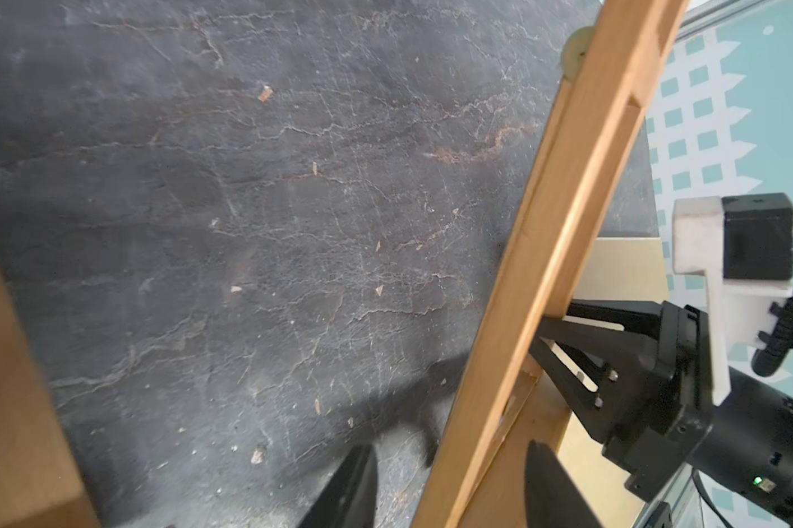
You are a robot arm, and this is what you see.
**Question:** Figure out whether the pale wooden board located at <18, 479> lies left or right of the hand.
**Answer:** left

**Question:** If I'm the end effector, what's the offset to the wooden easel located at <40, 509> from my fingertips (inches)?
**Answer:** left 4.3 inches; down 0.6 inches; back 0.1 inches

